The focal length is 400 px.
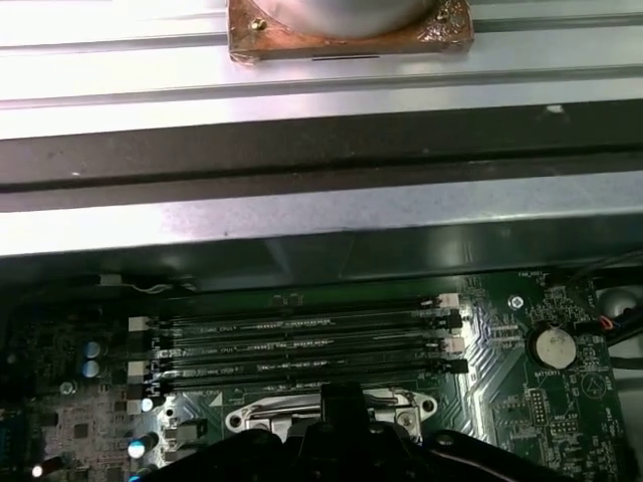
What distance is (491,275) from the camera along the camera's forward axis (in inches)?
8.23

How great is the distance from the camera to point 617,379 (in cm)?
21.4

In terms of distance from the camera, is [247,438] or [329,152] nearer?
[329,152]

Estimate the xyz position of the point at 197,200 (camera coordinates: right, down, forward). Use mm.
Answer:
(-18, -7, 60)

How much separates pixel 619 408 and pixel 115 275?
0.245 m

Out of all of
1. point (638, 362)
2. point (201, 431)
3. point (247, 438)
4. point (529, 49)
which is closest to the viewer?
point (247, 438)

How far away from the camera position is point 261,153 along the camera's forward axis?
6.0 cm

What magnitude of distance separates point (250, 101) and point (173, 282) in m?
0.132

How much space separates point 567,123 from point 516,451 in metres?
0.185

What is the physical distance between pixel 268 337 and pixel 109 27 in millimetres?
229

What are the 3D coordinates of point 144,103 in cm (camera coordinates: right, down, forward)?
(-11.2, -9.0, 25.3)

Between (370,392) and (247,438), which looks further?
(370,392)

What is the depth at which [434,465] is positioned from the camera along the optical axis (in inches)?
3.79

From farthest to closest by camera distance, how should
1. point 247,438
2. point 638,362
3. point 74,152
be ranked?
point 638,362
point 247,438
point 74,152

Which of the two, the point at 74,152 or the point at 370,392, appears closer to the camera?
the point at 74,152

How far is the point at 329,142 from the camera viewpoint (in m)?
0.061

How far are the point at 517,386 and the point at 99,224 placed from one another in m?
0.205

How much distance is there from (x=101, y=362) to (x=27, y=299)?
0.048 metres

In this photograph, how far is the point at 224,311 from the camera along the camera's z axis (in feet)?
0.665

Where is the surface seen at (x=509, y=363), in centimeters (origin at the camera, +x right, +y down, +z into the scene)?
(9.6, 5.9, 20.0)

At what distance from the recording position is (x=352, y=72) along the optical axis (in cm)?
25.7

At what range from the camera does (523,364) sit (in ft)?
0.655

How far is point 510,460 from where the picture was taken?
96 millimetres
